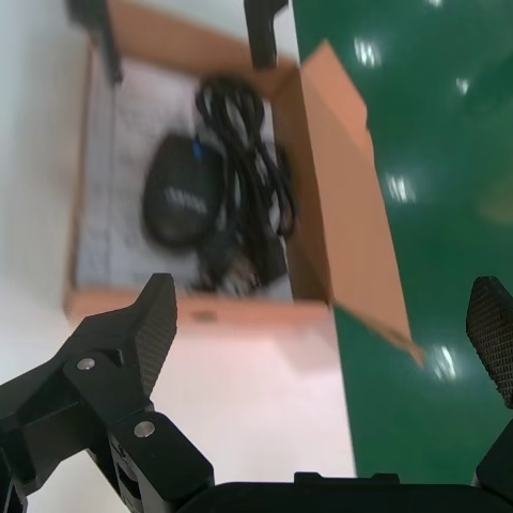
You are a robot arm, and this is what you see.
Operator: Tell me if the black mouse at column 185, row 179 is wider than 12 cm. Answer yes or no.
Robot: no
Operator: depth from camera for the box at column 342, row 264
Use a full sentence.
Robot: Seen from the camera, the box at column 342, row 264 lies at a depth of 36.5 cm.
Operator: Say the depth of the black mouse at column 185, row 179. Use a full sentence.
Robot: The black mouse at column 185, row 179 is at a depth of 34.4 cm.
